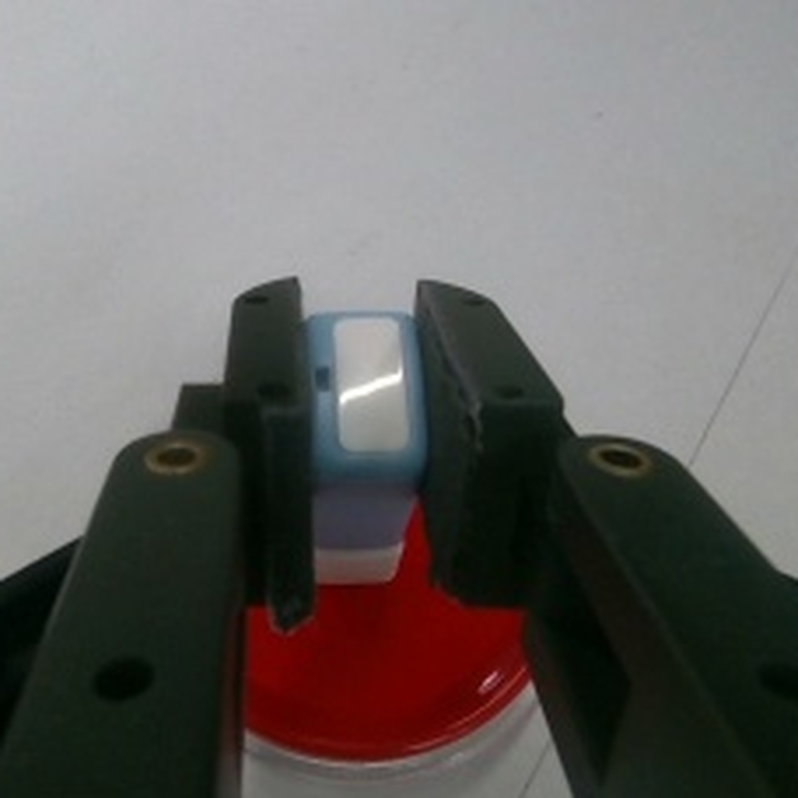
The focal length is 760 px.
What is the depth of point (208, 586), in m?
0.06
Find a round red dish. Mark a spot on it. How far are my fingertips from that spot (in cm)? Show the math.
Where the fingertips would meet: pixel (338, 387), depth ≈ 10.8 cm
Round red dish: pixel (393, 673), depth ≈ 12.4 cm
Ahead = object depth − fingertip depth = 12.4 − 10.8 = 1.6 cm
Right of the fingertips ≈ 1.0 cm
Down from the fingertips ≈ 4.6 cm
Straight-line distance = √(ahead² + right² + down²) = √(1.6² + 1.0² + 4.6²) = 5.0 cm
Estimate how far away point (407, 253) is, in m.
0.18
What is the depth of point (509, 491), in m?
0.09
